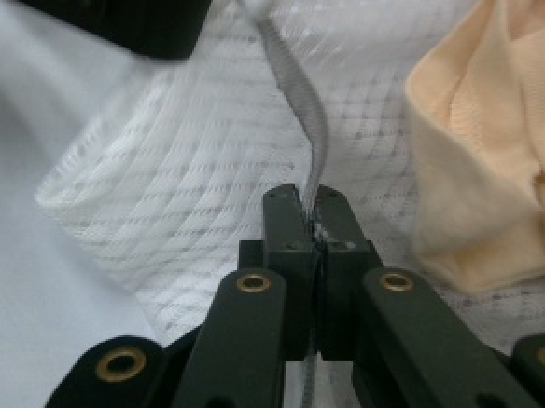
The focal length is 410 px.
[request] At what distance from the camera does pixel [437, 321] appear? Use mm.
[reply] Approx. 59 mm.
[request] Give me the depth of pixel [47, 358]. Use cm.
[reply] Approx. 10.9 cm.
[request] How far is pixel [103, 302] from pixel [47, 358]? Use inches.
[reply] Approx. 0.8 in.
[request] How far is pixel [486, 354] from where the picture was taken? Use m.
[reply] Approx. 0.052 m.
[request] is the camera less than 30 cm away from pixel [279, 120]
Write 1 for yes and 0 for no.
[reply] 1
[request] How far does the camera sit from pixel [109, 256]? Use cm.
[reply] Approx. 10.1 cm.
